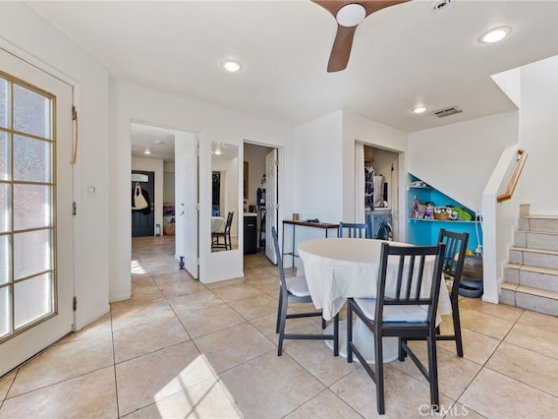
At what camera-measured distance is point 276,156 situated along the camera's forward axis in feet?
14.0

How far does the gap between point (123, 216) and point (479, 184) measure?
203 inches

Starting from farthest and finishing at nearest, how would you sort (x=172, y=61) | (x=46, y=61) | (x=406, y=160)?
(x=406, y=160)
(x=172, y=61)
(x=46, y=61)

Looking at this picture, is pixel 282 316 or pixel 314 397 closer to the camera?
pixel 314 397

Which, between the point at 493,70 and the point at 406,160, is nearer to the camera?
the point at 493,70

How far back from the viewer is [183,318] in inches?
93.7

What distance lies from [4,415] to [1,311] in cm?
63

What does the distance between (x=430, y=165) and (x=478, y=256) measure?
1.80 m

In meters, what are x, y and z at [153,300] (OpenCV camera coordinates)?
(-1.42, 1.04, 2.80)

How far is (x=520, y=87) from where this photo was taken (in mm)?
3480

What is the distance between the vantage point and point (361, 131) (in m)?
3.71

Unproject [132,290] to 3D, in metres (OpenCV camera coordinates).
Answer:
(-1.84, 1.02, 3.10)

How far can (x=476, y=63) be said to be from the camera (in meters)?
2.25

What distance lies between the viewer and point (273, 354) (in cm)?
179

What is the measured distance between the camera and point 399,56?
2.17 meters

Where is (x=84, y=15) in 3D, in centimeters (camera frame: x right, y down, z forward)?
(-140, -140, 179)

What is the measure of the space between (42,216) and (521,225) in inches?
205

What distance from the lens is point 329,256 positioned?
1657 mm

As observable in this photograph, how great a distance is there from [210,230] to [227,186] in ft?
2.27

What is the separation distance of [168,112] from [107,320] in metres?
2.37

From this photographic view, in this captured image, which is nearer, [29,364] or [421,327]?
[421,327]

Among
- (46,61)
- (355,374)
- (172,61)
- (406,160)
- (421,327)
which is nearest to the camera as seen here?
(421,327)

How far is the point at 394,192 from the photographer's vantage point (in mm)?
4753
